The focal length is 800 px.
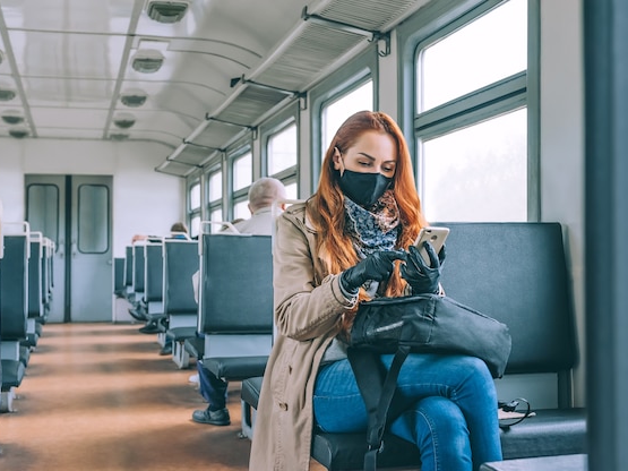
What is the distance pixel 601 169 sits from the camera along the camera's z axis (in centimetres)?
56

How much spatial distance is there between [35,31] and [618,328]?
22.4ft

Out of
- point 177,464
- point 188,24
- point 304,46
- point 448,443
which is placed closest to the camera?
point 448,443

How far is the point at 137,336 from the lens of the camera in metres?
9.18

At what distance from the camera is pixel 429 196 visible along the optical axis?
14.8 feet

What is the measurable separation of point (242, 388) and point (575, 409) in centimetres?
121

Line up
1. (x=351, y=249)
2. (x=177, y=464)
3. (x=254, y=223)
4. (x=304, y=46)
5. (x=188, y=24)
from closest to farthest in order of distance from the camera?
(x=351, y=249)
(x=177, y=464)
(x=254, y=223)
(x=304, y=46)
(x=188, y=24)

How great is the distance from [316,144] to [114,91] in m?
3.58

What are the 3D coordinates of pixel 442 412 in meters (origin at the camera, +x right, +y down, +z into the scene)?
(0.29, 0.40, 1.83)

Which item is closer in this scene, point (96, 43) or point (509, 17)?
point (509, 17)

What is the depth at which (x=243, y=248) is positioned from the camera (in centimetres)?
401

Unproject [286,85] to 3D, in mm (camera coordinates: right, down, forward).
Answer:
(-214, -1181, 6330)

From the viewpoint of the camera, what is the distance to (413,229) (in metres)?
2.27

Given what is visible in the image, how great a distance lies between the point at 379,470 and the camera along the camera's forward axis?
201 cm

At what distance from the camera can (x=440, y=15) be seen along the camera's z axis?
162 inches

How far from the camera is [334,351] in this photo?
210 cm

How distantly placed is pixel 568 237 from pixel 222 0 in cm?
382

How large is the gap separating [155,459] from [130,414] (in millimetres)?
1038

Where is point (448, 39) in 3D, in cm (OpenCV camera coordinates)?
(72, -104, 426)

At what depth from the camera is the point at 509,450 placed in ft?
7.23

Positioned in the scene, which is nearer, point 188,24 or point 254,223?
point 254,223

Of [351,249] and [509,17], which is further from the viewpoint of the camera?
[509,17]

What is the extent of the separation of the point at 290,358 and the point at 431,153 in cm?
251
